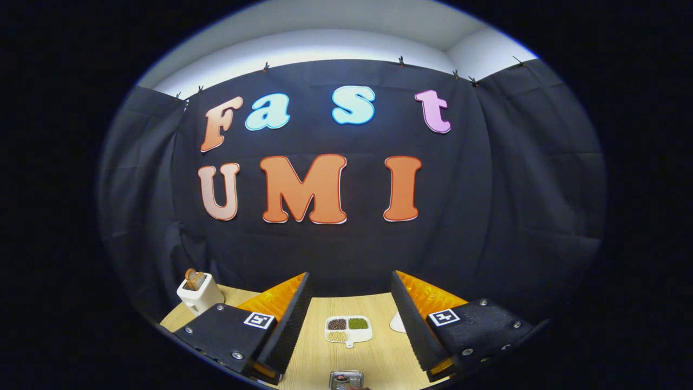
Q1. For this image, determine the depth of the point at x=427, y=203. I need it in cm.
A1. about 71.9cm

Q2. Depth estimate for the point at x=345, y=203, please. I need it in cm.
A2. about 70.2cm

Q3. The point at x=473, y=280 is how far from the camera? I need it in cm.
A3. about 77.2cm

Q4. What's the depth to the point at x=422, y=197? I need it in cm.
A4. about 71.5cm

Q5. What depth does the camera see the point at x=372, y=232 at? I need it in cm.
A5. about 72.2cm

